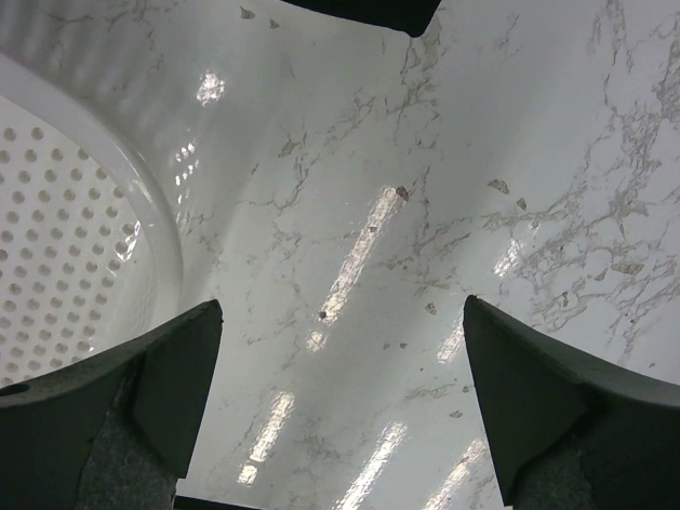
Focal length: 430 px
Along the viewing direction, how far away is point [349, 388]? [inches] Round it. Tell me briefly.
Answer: About 12 inches.
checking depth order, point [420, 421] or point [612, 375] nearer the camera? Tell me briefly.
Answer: It looks like point [612, 375] is nearer.
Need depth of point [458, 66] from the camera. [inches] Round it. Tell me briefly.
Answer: 9 inches from the camera.
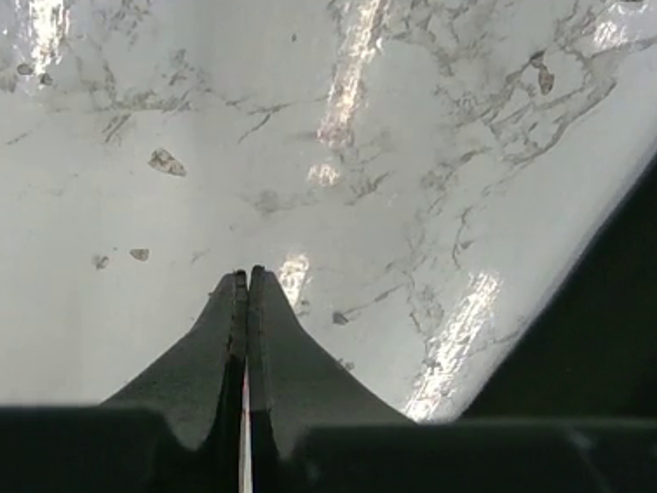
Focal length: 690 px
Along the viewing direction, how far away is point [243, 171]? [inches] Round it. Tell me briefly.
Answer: About 7 inches.
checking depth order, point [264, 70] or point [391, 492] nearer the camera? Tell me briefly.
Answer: It looks like point [391, 492] is nearer.
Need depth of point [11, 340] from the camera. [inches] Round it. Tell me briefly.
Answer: 9 inches from the camera.
